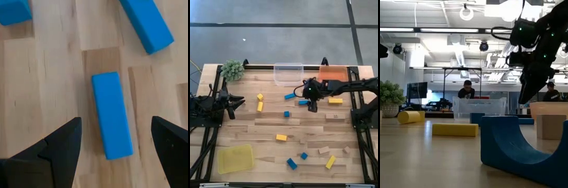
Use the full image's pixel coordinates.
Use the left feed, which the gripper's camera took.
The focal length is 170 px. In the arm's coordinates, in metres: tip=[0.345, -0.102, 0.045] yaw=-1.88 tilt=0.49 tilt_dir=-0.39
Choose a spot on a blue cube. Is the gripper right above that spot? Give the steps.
Blue cube: at (9, 10)
Going straight down, the gripper lands at: (112, 121)
Error right in the image ≈ -0.091 m
Error up in the image ≈ 0.096 m
Image right, in the arm's axes = (cos(yaw), sin(yaw)) = (cos(-1.88), sin(-1.88)) = (-0.304, -0.953)
Image up, in the arm's axes = (-sin(yaw), cos(yaw)) = (0.953, -0.304)
Move = error right × image right + error up × image up = -0.091 × (-0.304, -0.953) + 0.096 × (0.953, -0.304) = (0.119, 0.058) m
Goal = tip + move = (0.345, -0.102) + (0.119, 0.058) = (0.464, -0.044) m
Distance to move = √(0.119² + 0.058²) = 0.132 m
Lined up (within 0.02 m)? 0.132 ≥ 0.02, so no
